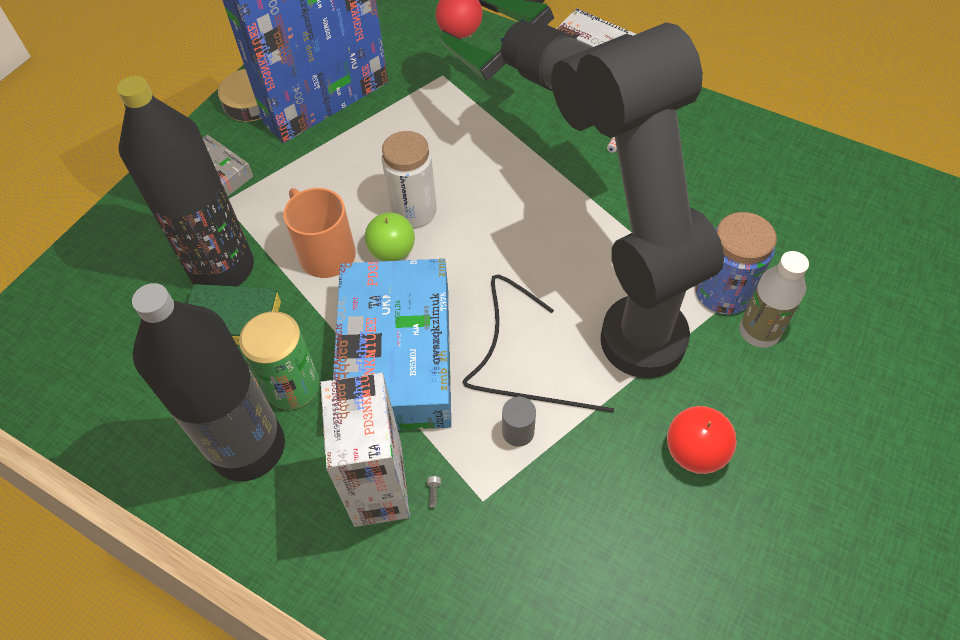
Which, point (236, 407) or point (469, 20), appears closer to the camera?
point (236, 407)

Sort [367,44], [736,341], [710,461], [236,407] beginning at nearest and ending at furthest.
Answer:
[236,407]
[710,461]
[736,341]
[367,44]

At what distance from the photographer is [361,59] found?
3.952ft

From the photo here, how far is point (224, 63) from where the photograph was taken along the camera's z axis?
7.729ft

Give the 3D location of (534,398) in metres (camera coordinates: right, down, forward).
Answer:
(0.065, 0.094, 0.970)

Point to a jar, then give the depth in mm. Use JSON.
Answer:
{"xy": [740, 264], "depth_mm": 943}

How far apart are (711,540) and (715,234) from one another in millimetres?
329

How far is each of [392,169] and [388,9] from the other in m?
0.480

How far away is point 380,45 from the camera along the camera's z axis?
1.212m

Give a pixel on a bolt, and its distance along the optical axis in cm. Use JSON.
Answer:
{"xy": [433, 489], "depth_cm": 90.6}

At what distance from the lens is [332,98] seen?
3.991 ft

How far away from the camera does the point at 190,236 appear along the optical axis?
96.8 cm

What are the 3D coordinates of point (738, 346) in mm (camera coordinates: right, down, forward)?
(320, 33, 1008)

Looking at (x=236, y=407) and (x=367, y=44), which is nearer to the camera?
(x=236, y=407)

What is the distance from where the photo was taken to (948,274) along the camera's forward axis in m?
1.058

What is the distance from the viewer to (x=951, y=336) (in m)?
1.008

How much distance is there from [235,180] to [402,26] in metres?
0.411

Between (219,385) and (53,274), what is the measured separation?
48.1 cm

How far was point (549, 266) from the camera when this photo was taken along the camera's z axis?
107.9 cm
